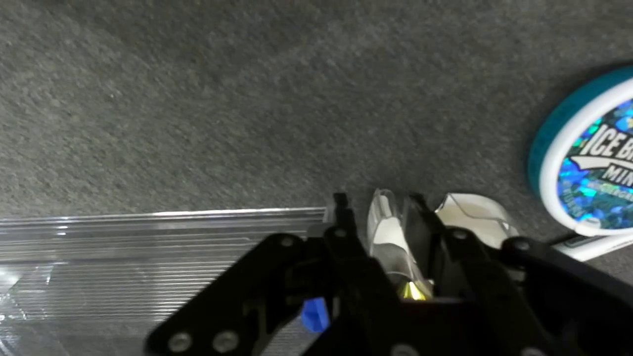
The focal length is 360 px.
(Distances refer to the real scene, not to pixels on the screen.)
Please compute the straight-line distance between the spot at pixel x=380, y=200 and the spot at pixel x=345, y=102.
~5.3 centimeters

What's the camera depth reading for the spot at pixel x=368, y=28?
~14.5 centimeters

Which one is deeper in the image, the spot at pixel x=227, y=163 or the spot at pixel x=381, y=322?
The spot at pixel x=227, y=163

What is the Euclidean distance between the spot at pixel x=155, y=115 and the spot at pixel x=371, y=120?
~9.9 centimeters

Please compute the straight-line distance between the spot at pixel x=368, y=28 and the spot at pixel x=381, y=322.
~11.4 centimeters

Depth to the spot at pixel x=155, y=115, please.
~16.7 centimeters

